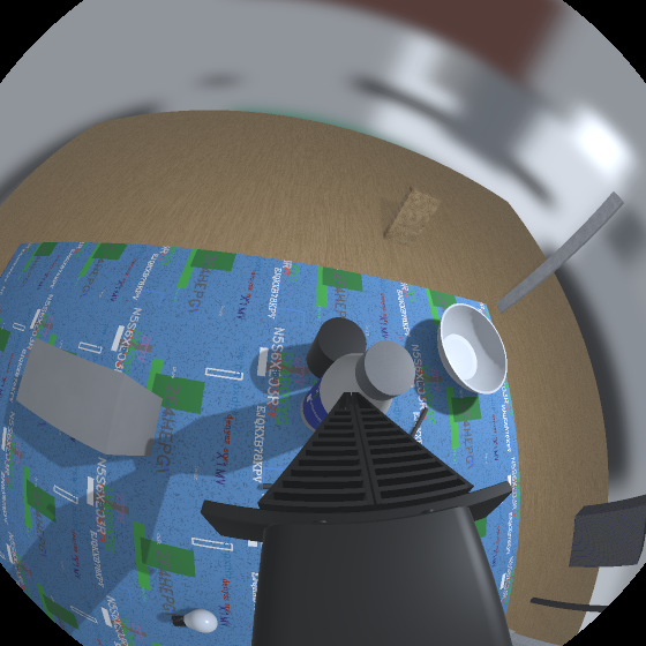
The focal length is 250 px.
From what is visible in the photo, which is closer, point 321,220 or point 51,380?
point 51,380

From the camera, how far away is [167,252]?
0.920 feet

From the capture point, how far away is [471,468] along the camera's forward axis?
0.24m

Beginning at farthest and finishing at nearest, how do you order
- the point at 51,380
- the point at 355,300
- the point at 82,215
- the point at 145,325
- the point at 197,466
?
the point at 82,215
the point at 355,300
the point at 145,325
the point at 197,466
the point at 51,380

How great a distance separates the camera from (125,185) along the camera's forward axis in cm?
156.1

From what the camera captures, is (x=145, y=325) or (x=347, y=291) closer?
(x=145, y=325)

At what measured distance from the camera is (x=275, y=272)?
1.002 ft

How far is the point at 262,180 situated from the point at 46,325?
2165mm

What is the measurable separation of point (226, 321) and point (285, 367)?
0.08 m

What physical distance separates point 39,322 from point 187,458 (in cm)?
28.4

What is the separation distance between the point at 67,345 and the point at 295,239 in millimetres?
1583

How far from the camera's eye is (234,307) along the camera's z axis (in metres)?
0.27

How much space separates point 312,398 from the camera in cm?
18.6

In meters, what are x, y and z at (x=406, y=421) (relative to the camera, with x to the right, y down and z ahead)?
(0.093, 0.110, 0.253)

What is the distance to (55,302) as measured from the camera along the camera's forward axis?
0.650 ft

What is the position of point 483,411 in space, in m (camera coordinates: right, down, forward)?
(0.224, 0.123, 0.284)

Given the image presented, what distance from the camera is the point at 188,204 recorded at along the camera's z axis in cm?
158.7
